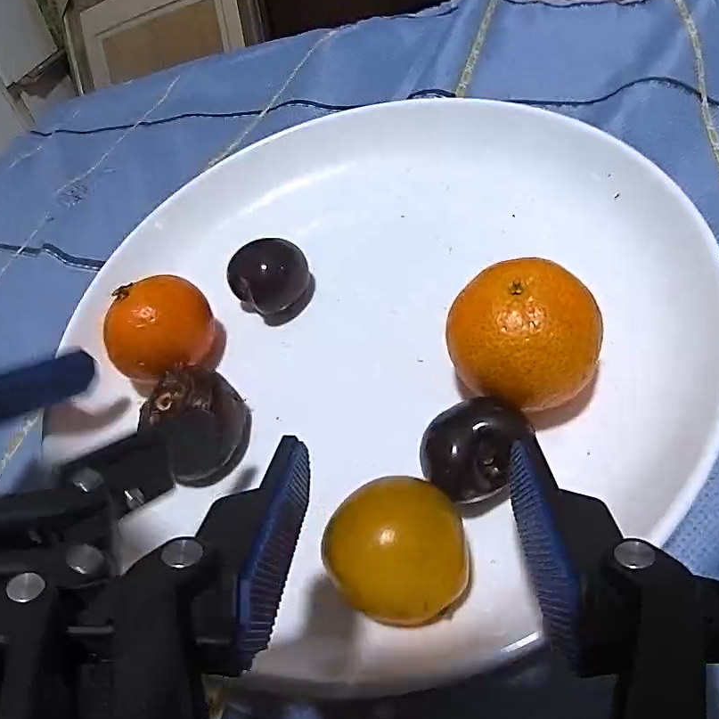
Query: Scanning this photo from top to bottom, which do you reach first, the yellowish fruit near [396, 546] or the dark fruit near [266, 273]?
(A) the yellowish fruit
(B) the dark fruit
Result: (B) the dark fruit
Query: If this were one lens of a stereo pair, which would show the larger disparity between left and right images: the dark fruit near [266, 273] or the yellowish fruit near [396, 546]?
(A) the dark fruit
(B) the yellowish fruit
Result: (B) the yellowish fruit
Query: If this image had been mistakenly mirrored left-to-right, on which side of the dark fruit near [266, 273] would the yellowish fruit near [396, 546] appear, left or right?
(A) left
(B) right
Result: (A) left
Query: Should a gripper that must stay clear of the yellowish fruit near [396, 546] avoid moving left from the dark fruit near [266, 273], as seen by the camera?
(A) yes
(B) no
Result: (B) no
